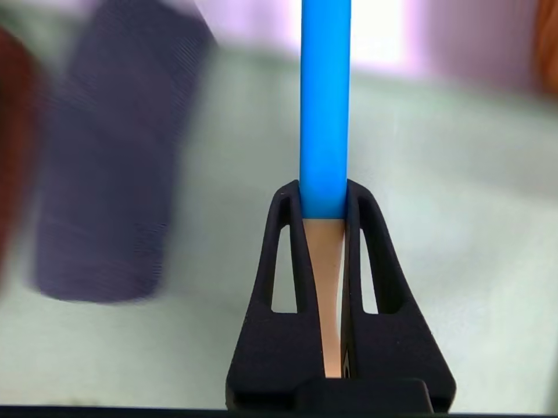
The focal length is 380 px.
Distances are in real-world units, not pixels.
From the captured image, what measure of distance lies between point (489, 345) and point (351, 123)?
0.436ft

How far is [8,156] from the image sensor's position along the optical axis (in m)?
0.188

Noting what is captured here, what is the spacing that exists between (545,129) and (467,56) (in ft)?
0.178

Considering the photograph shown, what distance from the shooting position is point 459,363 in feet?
0.615

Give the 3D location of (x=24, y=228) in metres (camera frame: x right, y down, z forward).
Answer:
(-0.130, 0.010, 0.194)

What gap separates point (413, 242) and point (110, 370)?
167 mm

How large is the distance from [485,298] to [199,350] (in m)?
0.148

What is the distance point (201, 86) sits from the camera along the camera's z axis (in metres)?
0.199

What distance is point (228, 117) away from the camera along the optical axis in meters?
0.198

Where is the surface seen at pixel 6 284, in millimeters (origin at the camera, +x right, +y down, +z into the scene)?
(-140, 39, 195)

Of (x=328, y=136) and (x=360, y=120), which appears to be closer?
(x=328, y=136)

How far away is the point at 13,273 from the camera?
19.5 centimetres

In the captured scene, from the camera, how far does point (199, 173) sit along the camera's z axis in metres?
0.197

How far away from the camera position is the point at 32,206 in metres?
0.189

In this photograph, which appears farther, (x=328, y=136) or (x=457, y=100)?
(x=457, y=100)

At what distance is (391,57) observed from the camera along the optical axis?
7.77 inches

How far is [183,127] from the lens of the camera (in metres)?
0.196

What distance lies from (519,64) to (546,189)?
0.067 m

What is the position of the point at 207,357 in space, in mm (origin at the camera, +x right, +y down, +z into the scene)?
(-36, 76, 191)

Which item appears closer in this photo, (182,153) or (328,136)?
(328,136)
